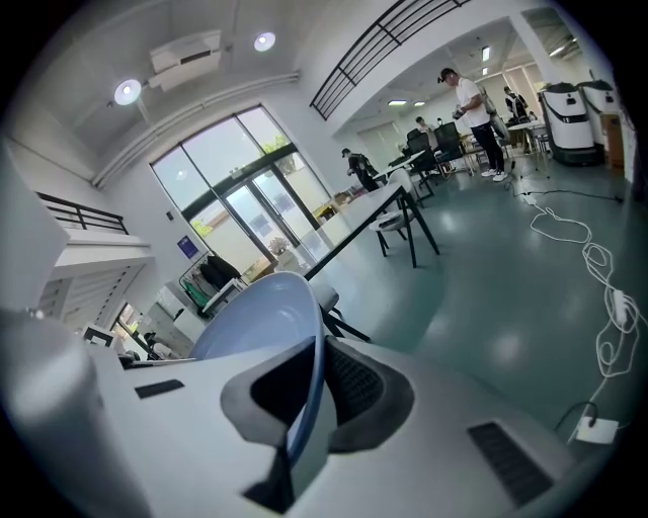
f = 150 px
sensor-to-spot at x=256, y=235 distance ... 3.6 m.
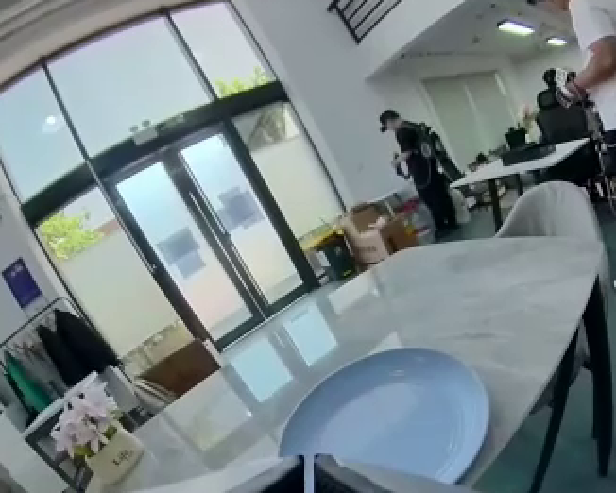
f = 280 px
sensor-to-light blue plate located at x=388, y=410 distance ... 0.3 m.
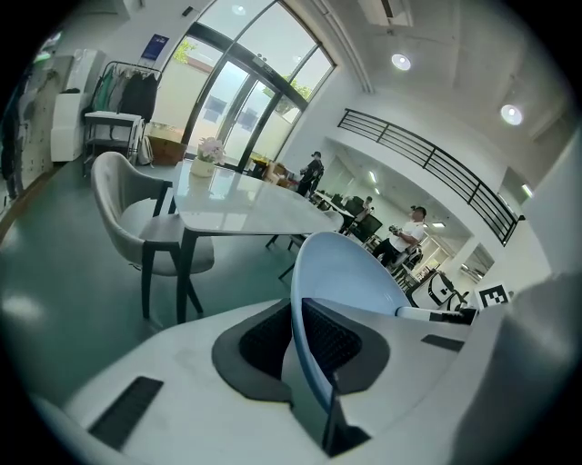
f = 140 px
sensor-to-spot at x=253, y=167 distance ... 3.4 m.
